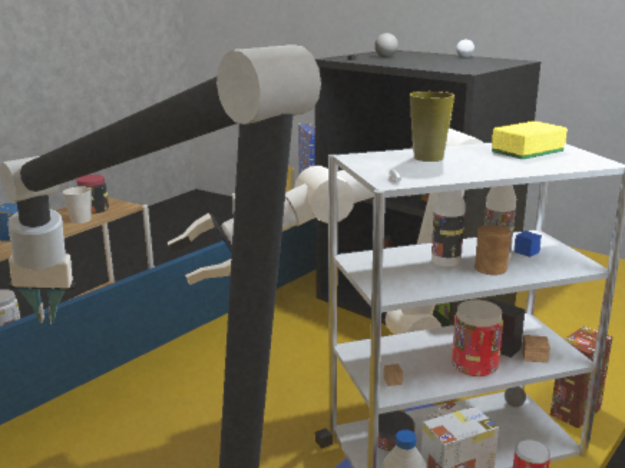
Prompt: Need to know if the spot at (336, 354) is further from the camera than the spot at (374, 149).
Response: Nope.

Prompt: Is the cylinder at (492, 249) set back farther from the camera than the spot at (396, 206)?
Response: Nope.

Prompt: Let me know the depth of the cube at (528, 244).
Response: It's 1.15 m away.

